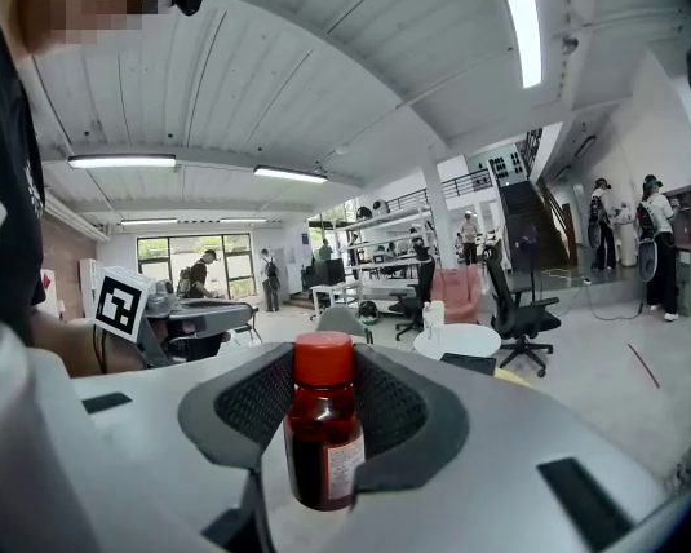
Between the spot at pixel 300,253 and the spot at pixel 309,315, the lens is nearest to the spot at pixel 309,315.
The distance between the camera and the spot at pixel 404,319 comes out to 3.33 metres.
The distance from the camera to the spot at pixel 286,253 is 5.39 metres.
